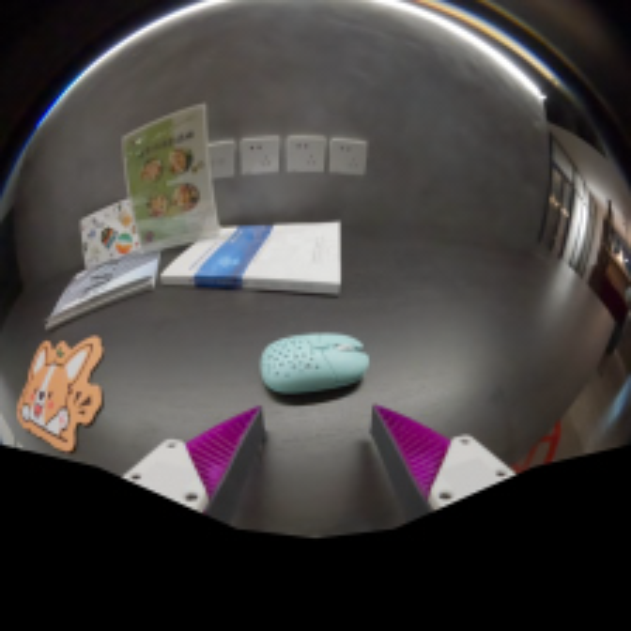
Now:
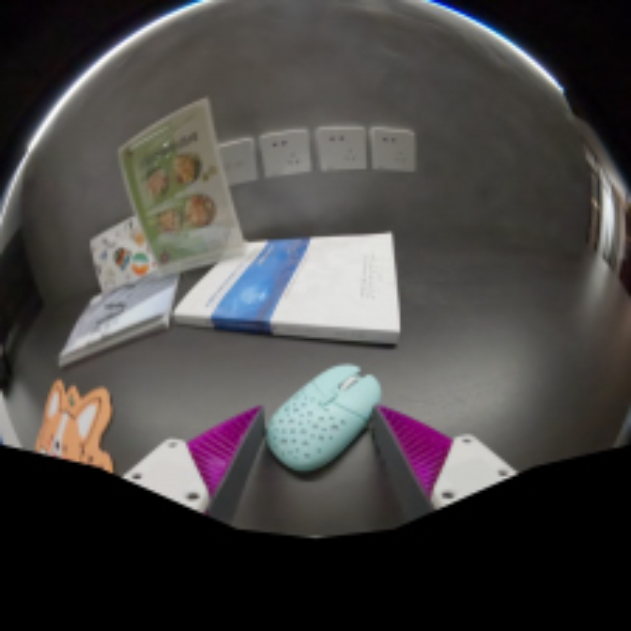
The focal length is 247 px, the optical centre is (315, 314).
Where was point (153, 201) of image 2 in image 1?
[147, 186]
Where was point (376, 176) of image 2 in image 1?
[330, 178]
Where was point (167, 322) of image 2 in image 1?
[153, 283]
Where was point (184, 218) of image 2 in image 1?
[171, 202]
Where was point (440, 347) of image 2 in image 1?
[374, 298]
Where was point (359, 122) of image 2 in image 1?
[322, 133]
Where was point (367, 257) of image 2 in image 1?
[318, 239]
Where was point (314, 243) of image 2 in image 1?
[276, 229]
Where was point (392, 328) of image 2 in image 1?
[335, 281]
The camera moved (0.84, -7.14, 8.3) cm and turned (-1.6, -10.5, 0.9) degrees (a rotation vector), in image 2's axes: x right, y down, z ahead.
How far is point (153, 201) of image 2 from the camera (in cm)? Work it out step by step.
Same point in image 1: (147, 186)
Lens distortion: too large to triangulate
Depth ≈ 34.6 cm
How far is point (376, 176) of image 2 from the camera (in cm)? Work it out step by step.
Same point in image 1: (330, 178)
Lens distortion: too large to triangulate
Depth ≈ 41.1 cm
